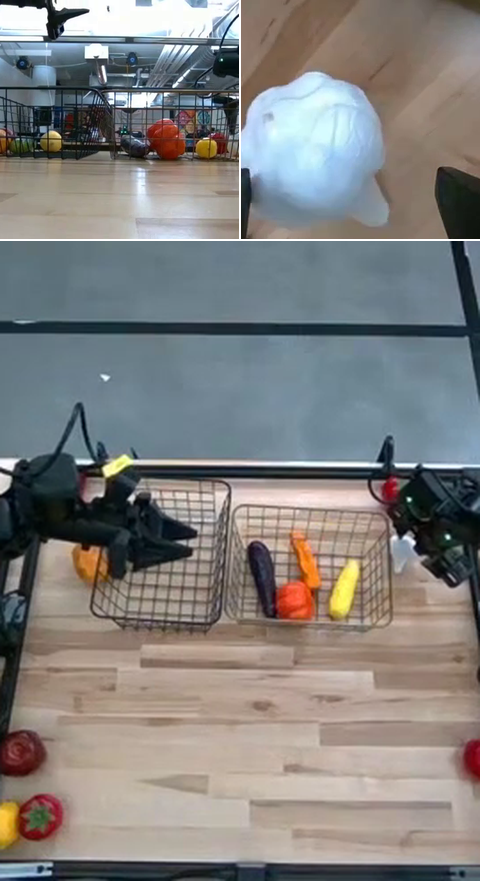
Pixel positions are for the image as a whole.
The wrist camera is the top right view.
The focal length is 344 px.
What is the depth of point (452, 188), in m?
0.095
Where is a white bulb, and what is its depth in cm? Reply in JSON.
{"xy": [311, 148], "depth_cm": 10.7}
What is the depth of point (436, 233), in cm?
15.8
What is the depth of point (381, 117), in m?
0.150
